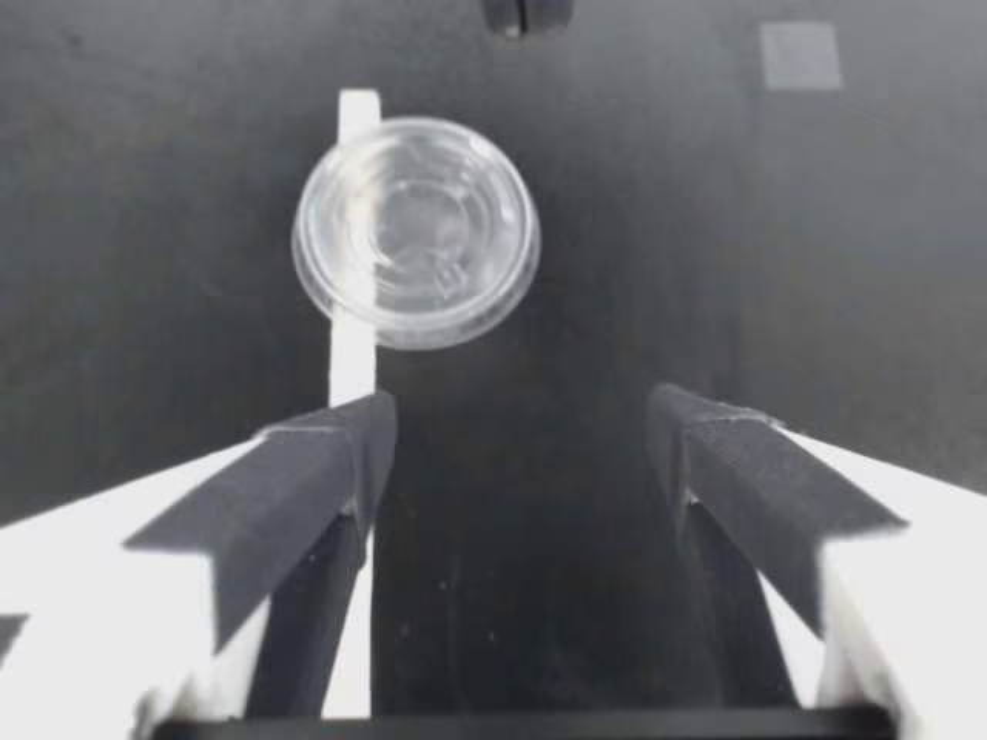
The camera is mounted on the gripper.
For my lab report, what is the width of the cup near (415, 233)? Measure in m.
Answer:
0.052 m
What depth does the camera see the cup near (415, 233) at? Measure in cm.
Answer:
21.0 cm
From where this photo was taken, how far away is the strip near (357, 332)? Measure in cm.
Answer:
20.9 cm
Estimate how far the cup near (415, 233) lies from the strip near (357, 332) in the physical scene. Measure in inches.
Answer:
1.0 in
